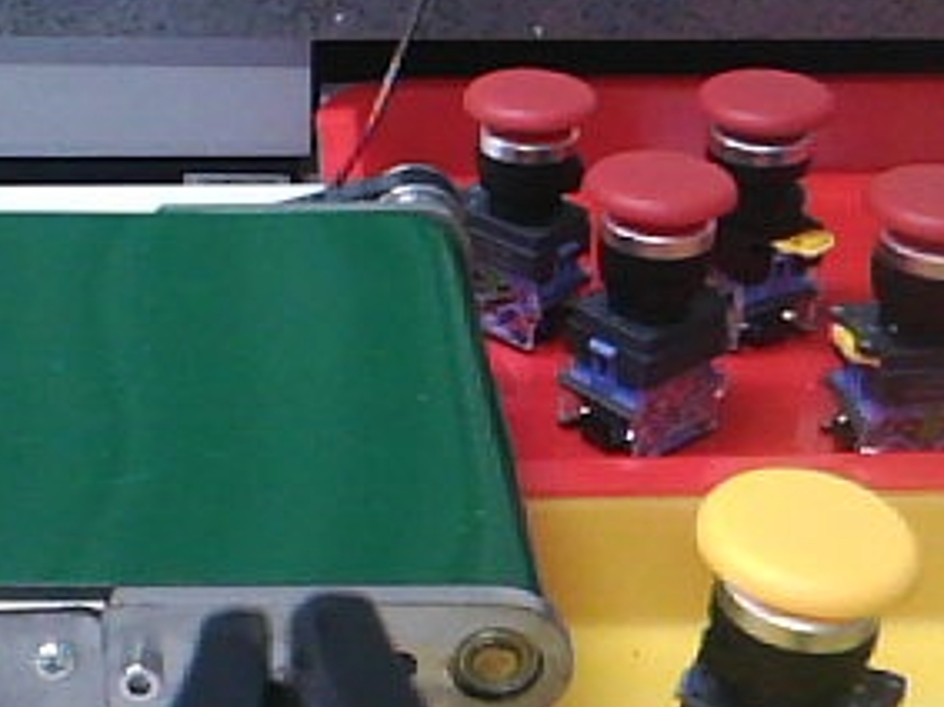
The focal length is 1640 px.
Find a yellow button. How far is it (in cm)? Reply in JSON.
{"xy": [798, 538], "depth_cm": 28.5}
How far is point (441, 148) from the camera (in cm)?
59.4
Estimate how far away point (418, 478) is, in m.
0.317
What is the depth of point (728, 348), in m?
0.480
